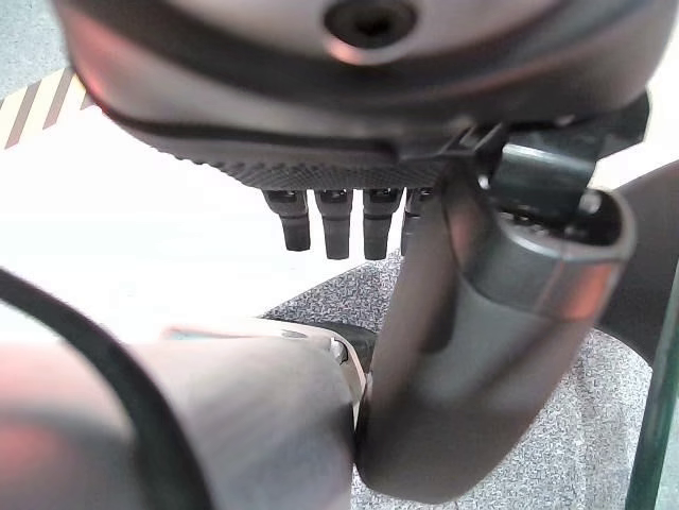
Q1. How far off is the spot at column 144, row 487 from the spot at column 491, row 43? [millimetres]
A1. 123

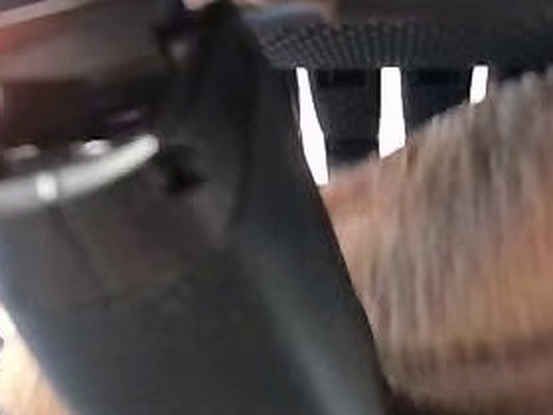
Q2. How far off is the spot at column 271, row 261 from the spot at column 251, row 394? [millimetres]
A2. 17

